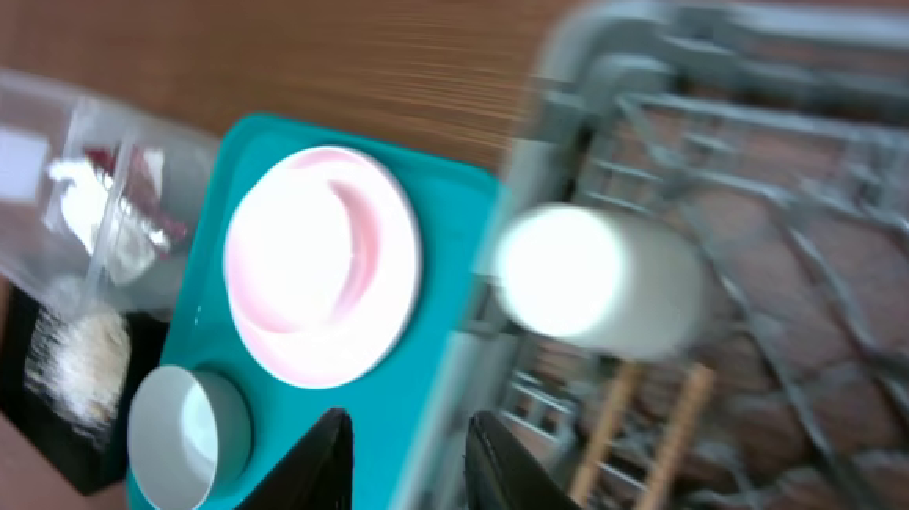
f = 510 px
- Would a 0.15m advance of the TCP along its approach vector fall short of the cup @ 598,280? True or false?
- False.
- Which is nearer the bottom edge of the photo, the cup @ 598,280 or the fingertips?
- The fingertips are closer to the bottom edge than the cup @ 598,280.
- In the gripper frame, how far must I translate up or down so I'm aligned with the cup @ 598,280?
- It's 0.025m down in the gripper's frame.
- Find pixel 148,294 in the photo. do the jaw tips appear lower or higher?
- The jaw tips are lower in the photo.
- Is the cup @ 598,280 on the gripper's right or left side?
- The cup @ 598,280 is positioned to the gripper's right.
